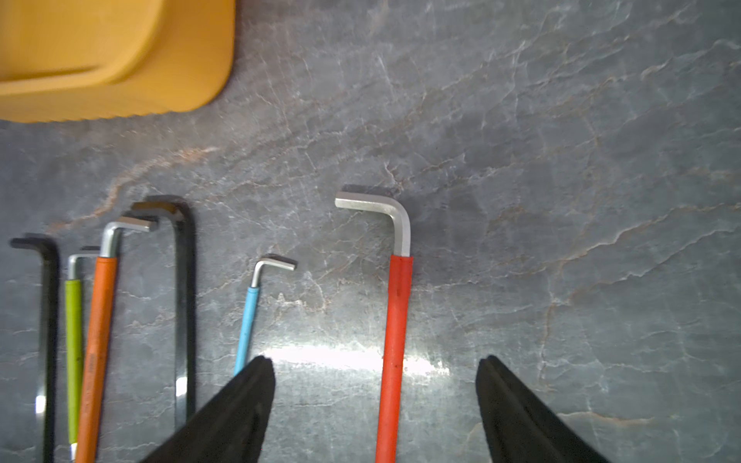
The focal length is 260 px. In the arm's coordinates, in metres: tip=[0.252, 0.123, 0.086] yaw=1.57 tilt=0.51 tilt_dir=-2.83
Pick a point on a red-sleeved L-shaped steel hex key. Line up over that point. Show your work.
Red-sleeved L-shaped steel hex key: pixel (394, 340)
Going straight down, the gripper lands at: (389, 317)
Offset right in the picture ≈ 0.004 m
Offset up in the picture ≈ -0.013 m
Picture right, in the arm's axes = (cos(yaw), sin(yaw)) = (cos(1.57), sin(1.57)) = (0.001, 1.000)
Picture up, in the arm's axes = (-sin(yaw), cos(yaw)) = (-1.000, 0.001)
Move = offset right × picture right + offset up × picture up = 0.004 × (0.001, 1.000) + (-0.013) × (-1.000, 0.001) = (0.013, 0.004) m
Target = tip + move = (0.252, 0.123) + (0.013, 0.004) = (0.265, 0.127) m
Distance to move = √(0.013² + 0.004²) = 0.014 m
Lined up to begin with (within 0.02 m)? 0.014 < 0.02, so yes
